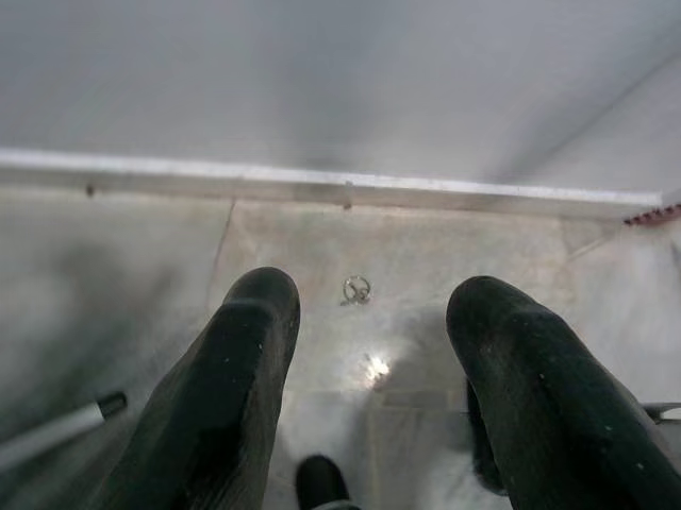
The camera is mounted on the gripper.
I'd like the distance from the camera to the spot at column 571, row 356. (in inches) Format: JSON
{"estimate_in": 2.6}
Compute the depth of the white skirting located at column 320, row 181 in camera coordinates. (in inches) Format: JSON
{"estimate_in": 23.8}
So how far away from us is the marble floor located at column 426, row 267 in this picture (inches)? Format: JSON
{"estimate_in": 27.2}
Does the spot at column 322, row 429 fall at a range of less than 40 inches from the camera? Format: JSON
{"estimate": true}
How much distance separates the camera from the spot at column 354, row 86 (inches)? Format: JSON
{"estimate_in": 16.0}
